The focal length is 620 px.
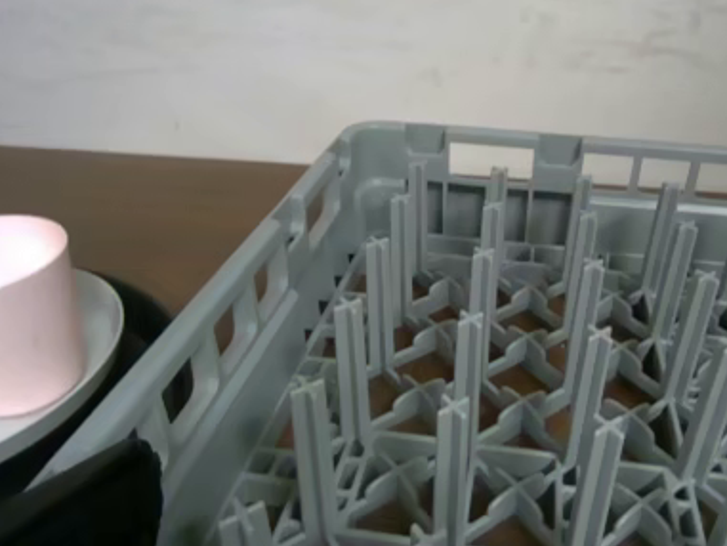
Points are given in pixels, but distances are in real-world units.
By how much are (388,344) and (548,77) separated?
34.7 centimetres

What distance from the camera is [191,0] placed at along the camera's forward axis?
0.600 m

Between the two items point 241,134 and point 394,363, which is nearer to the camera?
point 394,363

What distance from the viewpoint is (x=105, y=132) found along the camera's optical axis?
695 millimetres

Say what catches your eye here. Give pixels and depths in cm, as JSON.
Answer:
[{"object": "pale wall", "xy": [327, 0], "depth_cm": 57.3}]

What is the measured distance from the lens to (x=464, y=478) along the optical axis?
9.17 inches

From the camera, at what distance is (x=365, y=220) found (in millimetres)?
462

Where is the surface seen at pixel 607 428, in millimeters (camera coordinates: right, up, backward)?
(82, -52, -200)

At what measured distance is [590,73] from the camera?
21.79 inches

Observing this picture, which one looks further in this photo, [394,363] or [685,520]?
[394,363]

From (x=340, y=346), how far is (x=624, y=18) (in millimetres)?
429

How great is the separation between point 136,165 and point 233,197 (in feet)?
0.464

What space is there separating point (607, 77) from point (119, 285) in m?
0.449

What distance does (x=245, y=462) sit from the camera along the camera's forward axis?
0.296m

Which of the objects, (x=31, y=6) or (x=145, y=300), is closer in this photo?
(x=145, y=300)

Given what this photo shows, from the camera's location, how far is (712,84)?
21.00 inches

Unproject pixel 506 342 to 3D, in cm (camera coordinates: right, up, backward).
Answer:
(8.5, -4.1, -35.8)

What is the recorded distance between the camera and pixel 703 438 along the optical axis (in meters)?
0.258
